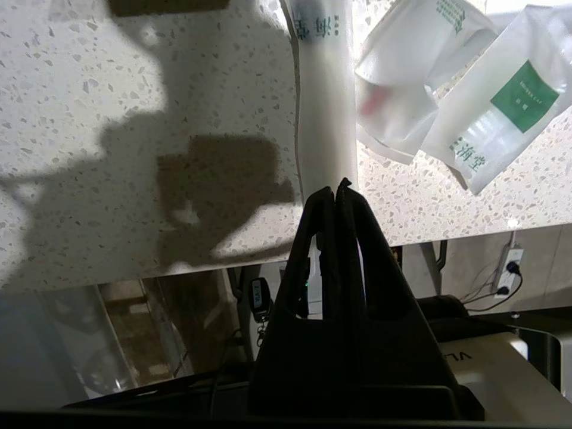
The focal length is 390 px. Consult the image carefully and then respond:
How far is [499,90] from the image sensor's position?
0.210 meters

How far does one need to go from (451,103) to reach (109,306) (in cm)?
55.3

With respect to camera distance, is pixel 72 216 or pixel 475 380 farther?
pixel 475 380

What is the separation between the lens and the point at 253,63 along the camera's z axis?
21.4 centimetres

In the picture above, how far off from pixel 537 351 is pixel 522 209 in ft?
0.699

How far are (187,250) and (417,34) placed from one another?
18.6 cm

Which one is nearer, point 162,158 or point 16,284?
point 162,158

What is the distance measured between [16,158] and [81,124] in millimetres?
43

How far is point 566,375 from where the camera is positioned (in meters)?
0.379

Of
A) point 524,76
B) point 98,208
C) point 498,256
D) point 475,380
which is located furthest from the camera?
point 498,256

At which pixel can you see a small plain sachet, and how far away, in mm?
(398, 112), 211 mm

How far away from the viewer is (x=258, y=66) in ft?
0.704

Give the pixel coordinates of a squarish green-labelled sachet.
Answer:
(508, 119)

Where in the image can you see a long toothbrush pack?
(326, 119)

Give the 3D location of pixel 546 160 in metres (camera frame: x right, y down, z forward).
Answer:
(0.174, -0.036, 0.251)

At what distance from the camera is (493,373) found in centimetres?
34.1

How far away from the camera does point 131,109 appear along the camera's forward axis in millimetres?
220

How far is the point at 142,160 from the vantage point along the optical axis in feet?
0.765

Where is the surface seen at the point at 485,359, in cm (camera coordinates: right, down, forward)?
(19.1, 13.9, 36.1)

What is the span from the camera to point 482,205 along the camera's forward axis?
0.258 meters
